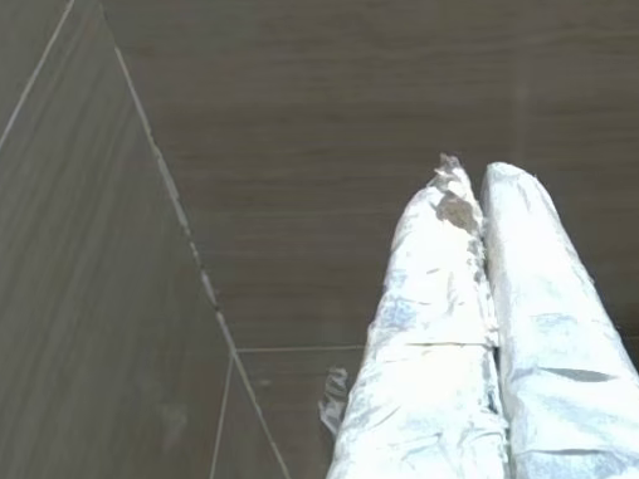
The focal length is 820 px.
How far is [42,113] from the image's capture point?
1.166 feet

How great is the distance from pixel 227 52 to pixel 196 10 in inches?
1.08

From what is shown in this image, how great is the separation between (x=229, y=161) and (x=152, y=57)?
81 mm

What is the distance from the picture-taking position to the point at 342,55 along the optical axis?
0.423 m

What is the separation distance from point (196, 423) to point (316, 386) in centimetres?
13.0

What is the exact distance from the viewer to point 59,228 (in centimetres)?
36.9

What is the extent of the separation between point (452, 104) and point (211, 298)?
0.234 meters

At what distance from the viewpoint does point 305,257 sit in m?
0.543

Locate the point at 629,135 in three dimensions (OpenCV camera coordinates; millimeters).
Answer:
(177, -60, 452)

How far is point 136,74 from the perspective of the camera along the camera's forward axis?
43.7cm

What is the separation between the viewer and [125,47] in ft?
1.387

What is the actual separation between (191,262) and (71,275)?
16.5cm

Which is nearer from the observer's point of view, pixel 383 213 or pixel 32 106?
pixel 32 106

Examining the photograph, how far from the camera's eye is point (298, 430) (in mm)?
707

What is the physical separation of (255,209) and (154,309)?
0.087 meters

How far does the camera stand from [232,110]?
0.452 metres

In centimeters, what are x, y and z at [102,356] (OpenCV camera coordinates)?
(-10.5, 5.7, 41.1)

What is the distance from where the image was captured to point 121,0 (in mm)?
402

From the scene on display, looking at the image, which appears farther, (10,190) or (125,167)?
(125,167)

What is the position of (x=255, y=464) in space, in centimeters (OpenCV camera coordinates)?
(-5.2, 18.8, 69.2)

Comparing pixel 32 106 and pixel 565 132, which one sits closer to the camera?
pixel 32 106
